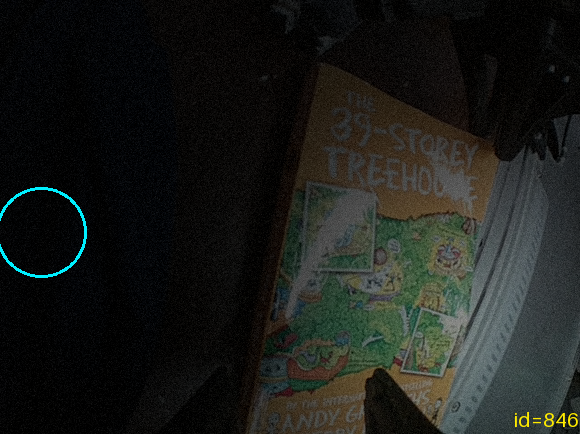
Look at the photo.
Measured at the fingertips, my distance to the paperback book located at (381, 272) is 0.071 meters.
